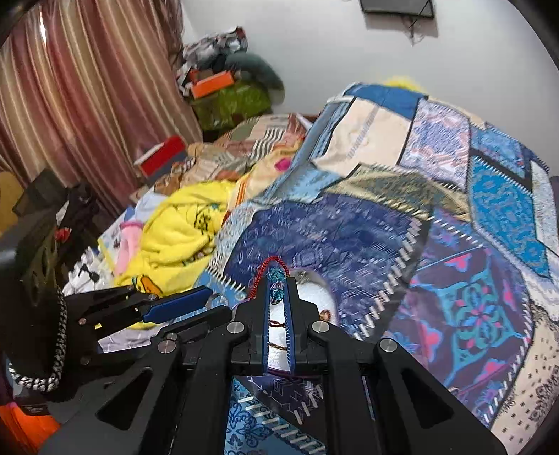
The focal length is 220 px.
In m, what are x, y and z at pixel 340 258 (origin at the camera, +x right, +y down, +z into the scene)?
(0.067, 0.034, 0.230)

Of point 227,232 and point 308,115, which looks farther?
point 308,115

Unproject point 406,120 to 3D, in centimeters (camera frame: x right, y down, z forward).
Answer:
(34.1, -28.4, 46.1)

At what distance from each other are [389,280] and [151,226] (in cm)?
48.6

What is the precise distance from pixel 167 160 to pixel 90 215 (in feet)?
2.238

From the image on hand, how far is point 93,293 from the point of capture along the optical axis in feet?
0.425

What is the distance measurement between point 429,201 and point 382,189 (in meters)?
0.076

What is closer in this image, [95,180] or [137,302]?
[137,302]

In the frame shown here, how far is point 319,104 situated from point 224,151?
92.6 cm

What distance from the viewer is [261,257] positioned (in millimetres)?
261

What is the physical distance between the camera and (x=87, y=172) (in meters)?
1.079

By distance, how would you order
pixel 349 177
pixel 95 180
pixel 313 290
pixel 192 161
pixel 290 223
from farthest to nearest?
pixel 95 180, pixel 192 161, pixel 349 177, pixel 290 223, pixel 313 290

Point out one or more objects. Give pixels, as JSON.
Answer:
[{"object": "red cord bracelet", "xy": [270, 266]}]

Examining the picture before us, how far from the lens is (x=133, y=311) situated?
127 mm

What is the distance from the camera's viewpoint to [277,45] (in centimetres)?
115.7

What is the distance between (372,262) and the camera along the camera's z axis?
21.6cm

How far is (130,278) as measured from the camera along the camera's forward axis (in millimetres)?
394

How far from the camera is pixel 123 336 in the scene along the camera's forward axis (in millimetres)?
344
